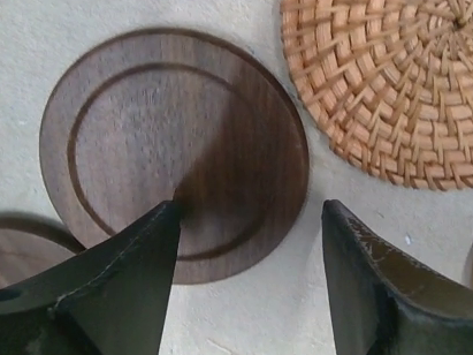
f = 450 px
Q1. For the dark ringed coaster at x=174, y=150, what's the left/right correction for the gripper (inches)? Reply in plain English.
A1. Measured left/right from the fingertips, the dark ringed coaster at x=174, y=150 sits 1.0 inches left.

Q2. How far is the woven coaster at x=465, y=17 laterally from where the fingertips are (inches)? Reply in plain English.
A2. The lateral offset of the woven coaster at x=465, y=17 from the gripper fingertips is 2.5 inches right.

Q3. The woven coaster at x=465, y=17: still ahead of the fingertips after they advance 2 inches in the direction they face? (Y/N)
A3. N

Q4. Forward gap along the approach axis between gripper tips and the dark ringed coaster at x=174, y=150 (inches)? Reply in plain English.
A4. Ignoring sideways offset, the dark ringed coaster at x=174, y=150 is ahead of the fingertips along the gripper's axis by 0.6 inches.

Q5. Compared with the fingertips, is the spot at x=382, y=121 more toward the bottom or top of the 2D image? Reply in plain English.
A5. The spot at x=382, y=121 is closer to the top edge than the fingertips.

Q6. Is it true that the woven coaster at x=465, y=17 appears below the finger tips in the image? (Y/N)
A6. N.

